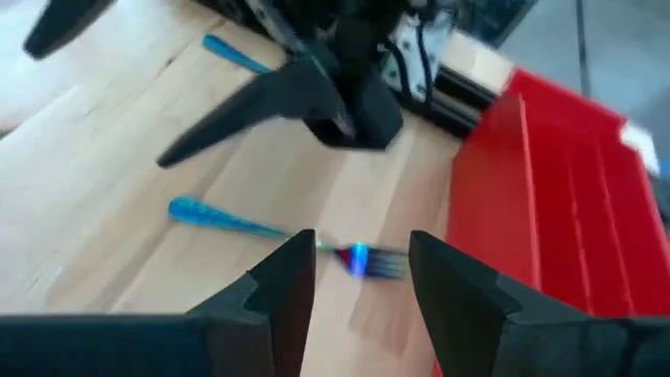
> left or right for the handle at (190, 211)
left
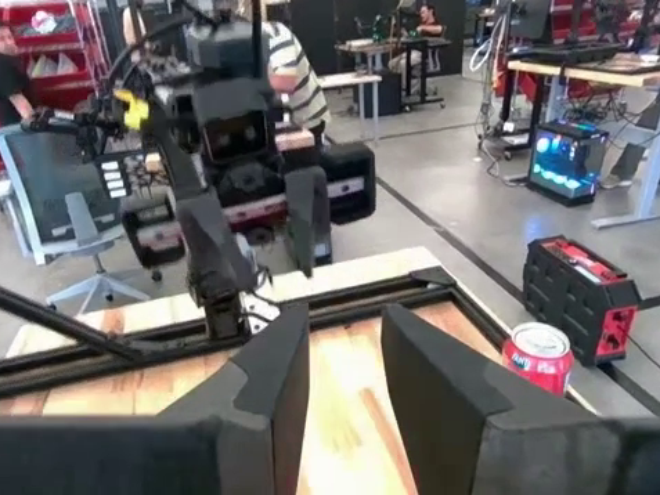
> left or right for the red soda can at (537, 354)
right
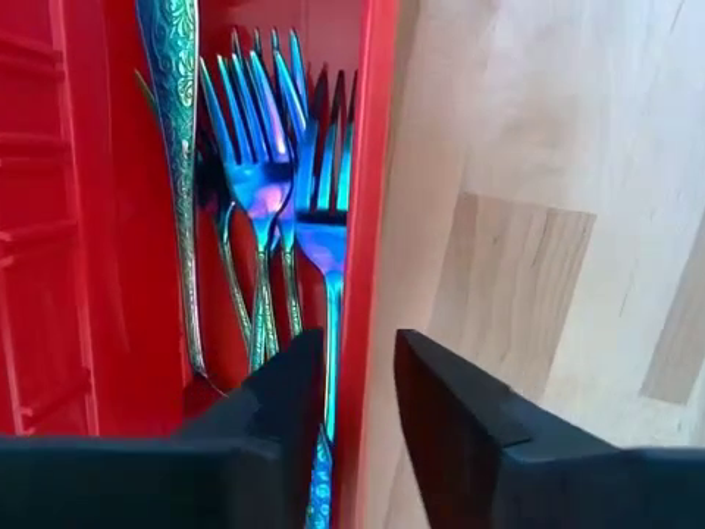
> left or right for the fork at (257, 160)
left
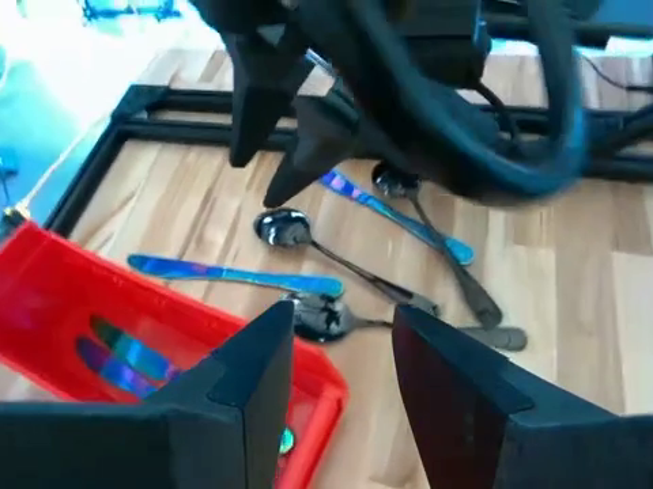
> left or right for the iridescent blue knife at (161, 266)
left
